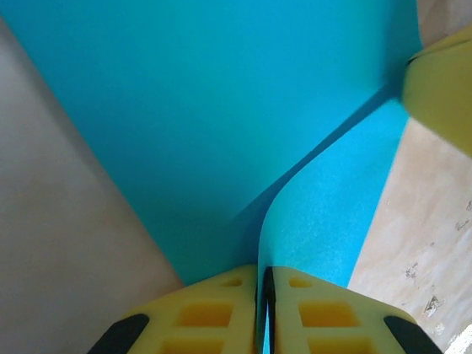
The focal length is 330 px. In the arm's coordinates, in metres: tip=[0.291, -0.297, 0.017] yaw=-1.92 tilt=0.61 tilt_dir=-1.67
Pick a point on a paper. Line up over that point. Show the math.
Paper: pixel (211, 83)
Going straight down, the gripper lands at: (262, 276)
Gap right in the picture ~ -0.014 m
Gap up in the picture ~ 0.056 m
Picture right, in the arm's axes = (cos(yaw), sin(yaw)) = (cos(-1.92), sin(-1.92)) = (-0.342, -0.940)
Picture up, in the arm's axes = (-sin(yaw), cos(yaw)) = (0.940, -0.342)
Move = gap right * picture right + gap up * picture up = -0.014 * (-0.342, -0.940) + 0.056 * (0.940, -0.342) = (0.057, -0.006) m
Goal = tip + move = (0.291, -0.297) + (0.057, -0.006) = (0.348, -0.303) m
Length of the move = sqrt(0.057**2 + (-0.006)**2) = 0.057 m
Lined up before moving (within 0.02 m)? 0.057 >= 0.02, so no
